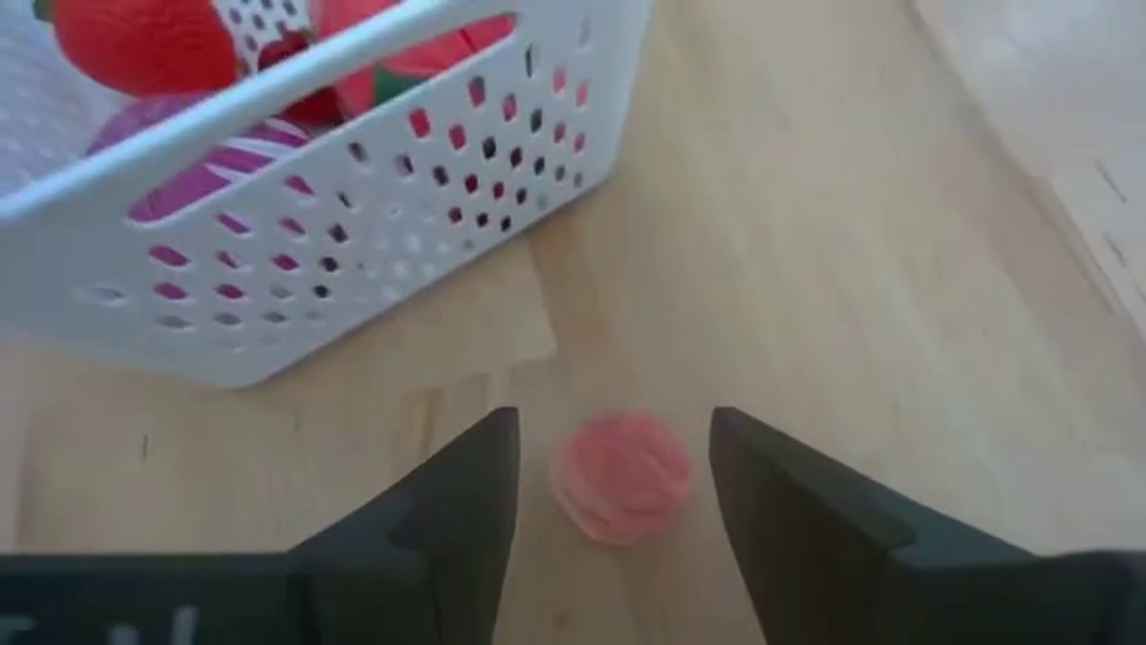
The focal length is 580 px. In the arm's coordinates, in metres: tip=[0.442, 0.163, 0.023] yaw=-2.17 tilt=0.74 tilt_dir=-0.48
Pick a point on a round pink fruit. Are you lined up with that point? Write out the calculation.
Round pink fruit: pixel (624, 475)
Spot straight below the gripper: (626, 452)
Gap right in the image ≈ 0.000 m
Gap up in the image ≈ -0.005 m
Image right, in the arm's axes = (cos(yaw), sin(yaw)) = (cos(-2.17), sin(-2.17)) = (-0.564, -0.826)
Image up, in the arm's axes = (-sin(yaw), cos(yaw)) = (0.826, -0.564)
Move = gap right × image right + gap up × image up = 0.000 × (-0.564, -0.826) + (-0.005) × (0.826, -0.564) = (-0.004, 0.003) m
New position = tip + move = (0.442, 0.163) + (-0.004, 0.003) = (0.438, 0.166) m
Length of the move = √((-0.004)² + 0.003²) = 0.005 m
Lined up (within 0.02 m)? 0.005 < 0.02, so yes
